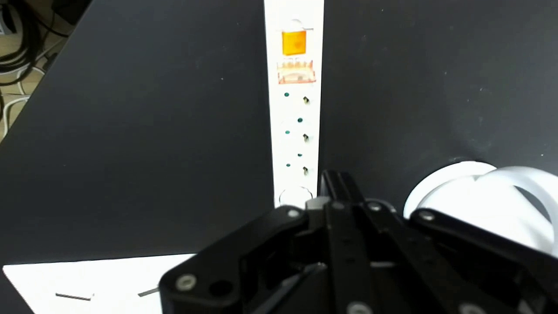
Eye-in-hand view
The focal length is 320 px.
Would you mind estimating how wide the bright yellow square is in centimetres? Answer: 2.0 centimetres
